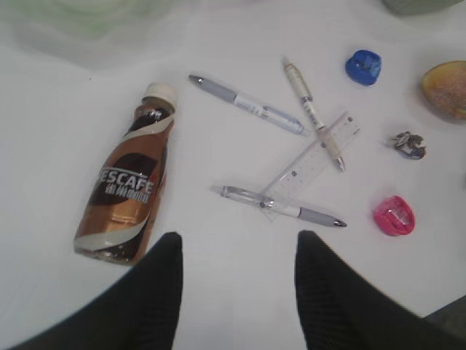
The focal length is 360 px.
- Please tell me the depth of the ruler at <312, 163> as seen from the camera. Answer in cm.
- 39.0 centimeters.
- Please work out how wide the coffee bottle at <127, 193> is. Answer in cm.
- 5.2 centimeters.
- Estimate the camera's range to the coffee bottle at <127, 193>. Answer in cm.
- 29.1 centimeters.
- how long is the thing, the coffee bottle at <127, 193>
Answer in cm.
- 16.6 centimeters.
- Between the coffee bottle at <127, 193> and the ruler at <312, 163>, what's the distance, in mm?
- 199 millimeters.
